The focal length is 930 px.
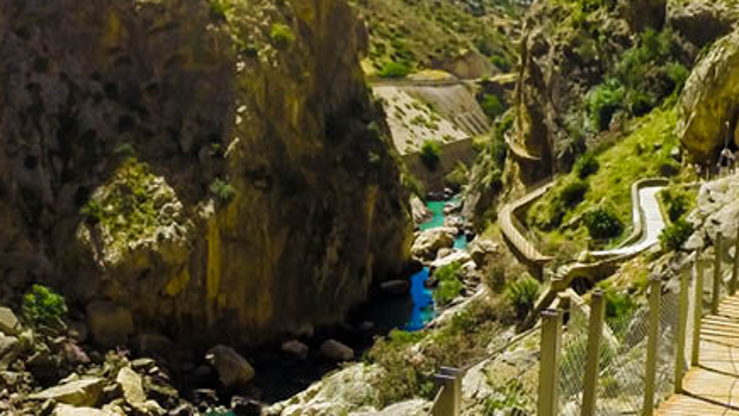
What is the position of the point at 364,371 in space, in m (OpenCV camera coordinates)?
(-0.15, 5.50, 31.24)

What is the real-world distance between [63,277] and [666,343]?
98.9 ft

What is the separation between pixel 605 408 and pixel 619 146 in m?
40.4

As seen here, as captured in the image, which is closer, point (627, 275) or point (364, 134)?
point (627, 275)

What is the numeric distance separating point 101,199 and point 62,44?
28.7 feet

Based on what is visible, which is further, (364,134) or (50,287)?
(364,134)

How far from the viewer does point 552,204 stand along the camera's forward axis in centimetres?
4298

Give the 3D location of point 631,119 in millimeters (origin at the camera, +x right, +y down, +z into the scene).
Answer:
(14311, -4826, 49972)

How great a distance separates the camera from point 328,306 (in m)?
43.9

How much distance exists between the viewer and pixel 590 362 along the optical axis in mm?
6841

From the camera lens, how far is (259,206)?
4056cm

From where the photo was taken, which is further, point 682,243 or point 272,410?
point 272,410

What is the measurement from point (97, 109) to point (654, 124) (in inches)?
1060

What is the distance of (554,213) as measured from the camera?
42.3 m

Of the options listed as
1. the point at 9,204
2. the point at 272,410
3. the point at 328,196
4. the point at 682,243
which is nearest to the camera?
the point at 682,243

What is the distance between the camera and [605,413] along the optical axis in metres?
7.85

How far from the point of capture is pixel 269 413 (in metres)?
31.4

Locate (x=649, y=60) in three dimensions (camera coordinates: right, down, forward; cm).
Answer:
(1564, -824, 5096)

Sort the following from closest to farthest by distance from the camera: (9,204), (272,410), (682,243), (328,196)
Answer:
1. (682,243)
2. (272,410)
3. (9,204)
4. (328,196)

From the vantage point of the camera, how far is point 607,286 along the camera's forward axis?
85.2ft

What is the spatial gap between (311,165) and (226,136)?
6132 millimetres

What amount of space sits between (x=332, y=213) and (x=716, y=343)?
32.0m

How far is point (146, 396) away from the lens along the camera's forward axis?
31.9 meters
